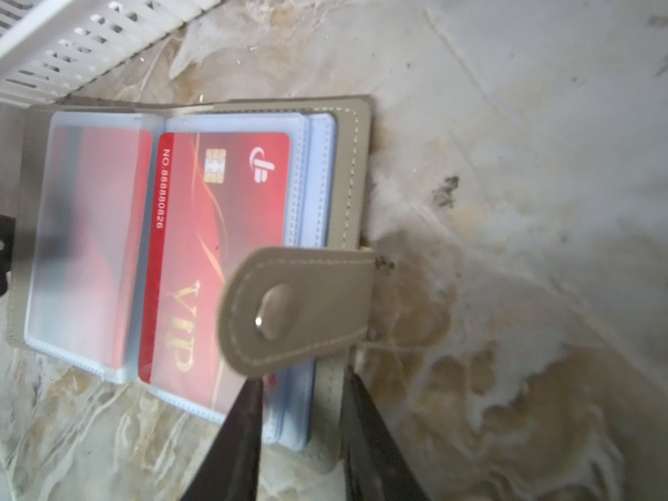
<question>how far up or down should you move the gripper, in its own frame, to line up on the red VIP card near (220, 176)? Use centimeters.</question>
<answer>The TCP, moving up or down in the tool frame to center on the red VIP card near (220, 176), needs to go 4.8 centimeters up.</answer>
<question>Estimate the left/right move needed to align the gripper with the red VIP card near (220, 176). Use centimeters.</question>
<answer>Looks like 2.9 centimeters left.</answer>
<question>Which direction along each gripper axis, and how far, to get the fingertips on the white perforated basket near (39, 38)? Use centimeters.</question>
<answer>Using the gripper's own axes, the move from the fingertips to the white perforated basket near (39, 38) is 9.3 centimeters left, 8.6 centimeters up and 6.3 centimeters forward.</answer>
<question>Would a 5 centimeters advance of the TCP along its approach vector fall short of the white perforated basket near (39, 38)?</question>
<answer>yes</answer>
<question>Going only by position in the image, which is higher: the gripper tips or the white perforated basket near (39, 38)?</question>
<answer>The white perforated basket near (39, 38) is higher in the image.</answer>
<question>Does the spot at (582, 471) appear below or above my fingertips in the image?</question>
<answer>In the image, the spot at (582, 471) is below the fingertips.</answer>
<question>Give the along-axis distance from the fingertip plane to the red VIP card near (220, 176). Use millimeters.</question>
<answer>The red VIP card near (220, 176) is 40 millimeters ahead.</answer>
